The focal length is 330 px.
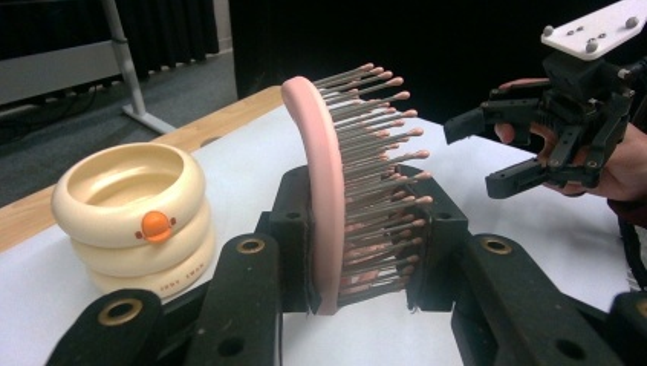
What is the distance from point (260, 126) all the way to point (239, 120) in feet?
0.235

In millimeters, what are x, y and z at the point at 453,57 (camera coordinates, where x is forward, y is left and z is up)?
(898, -352, 340)

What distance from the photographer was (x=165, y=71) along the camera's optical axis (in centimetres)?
229.8

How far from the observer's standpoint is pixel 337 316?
0.898 feet

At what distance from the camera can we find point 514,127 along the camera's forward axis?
315mm

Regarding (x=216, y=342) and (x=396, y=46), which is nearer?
(x=216, y=342)

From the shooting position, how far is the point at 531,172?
252 mm

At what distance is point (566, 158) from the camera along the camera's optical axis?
245 millimetres

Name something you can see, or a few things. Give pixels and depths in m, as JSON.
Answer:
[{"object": "orange knob", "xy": [158, 225], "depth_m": 0.222}]

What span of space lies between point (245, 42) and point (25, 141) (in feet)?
3.710

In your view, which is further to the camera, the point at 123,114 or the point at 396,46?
the point at 123,114

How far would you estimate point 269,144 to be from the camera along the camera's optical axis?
0.475m

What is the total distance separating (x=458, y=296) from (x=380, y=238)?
2.3cm

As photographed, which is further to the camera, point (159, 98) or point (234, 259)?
point (159, 98)

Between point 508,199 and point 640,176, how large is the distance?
0.145 metres

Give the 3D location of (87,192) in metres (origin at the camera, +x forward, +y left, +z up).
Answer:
(0.257, 0.184, -0.007)

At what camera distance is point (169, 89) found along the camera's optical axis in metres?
2.072

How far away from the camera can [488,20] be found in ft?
2.646
